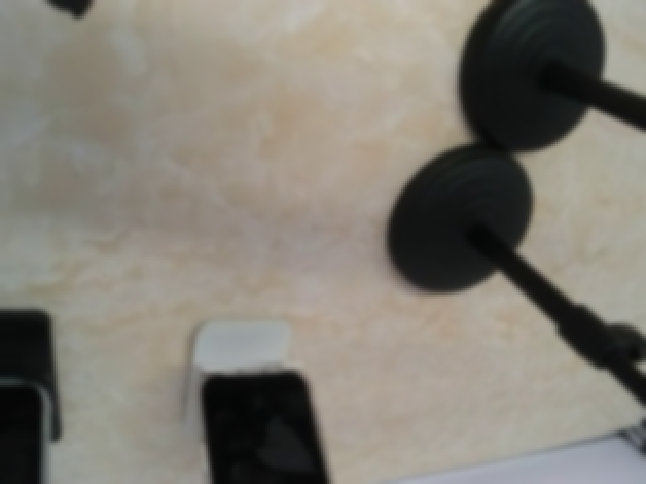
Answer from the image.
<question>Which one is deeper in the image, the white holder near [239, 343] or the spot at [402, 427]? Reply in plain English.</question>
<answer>Checking the spot at [402, 427] against the white holder near [239, 343], the farther from the camera turns out to be the spot at [402, 427].</answer>
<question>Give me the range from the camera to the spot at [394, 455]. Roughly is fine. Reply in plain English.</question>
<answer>The spot at [394, 455] appears at a camera distance of 493 millimeters.</answer>
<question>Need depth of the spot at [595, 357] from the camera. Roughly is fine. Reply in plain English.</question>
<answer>The range from the camera to the spot at [595, 357] is 239 millimeters.</answer>
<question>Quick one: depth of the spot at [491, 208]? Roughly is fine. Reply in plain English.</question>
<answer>The range from the camera to the spot at [491, 208] is 337 millimeters.</answer>
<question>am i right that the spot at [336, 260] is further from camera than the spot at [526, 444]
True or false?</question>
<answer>false</answer>
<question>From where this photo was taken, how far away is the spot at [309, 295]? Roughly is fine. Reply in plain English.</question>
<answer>The distance between the camera and the spot at [309, 295] comes out to 347 millimeters.</answer>
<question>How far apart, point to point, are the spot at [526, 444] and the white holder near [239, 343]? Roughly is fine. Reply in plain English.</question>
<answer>Between the spot at [526, 444] and the white holder near [239, 343], the distance is 442 millimeters.</answer>
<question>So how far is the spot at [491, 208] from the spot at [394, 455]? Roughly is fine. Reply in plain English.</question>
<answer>The distance from the spot at [491, 208] to the spot at [394, 455] is 287 millimeters.</answer>
